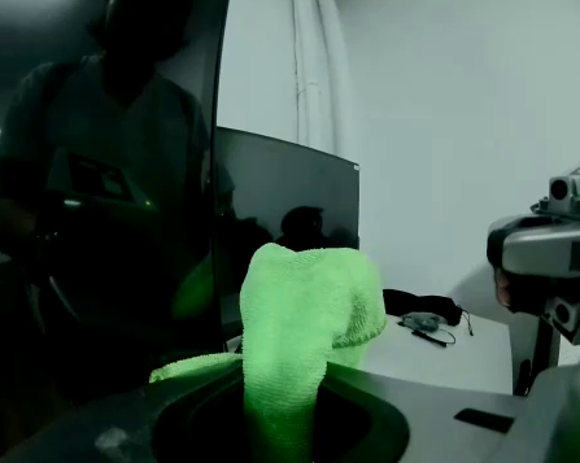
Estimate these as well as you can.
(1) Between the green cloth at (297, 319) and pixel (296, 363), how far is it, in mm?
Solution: 17 mm
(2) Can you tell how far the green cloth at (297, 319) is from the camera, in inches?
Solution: 2.8 in
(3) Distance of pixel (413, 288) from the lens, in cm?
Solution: 71.7 cm
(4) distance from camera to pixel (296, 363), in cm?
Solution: 6.2 cm
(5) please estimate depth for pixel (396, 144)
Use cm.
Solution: 75.2 cm
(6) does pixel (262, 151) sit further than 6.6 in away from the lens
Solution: Yes
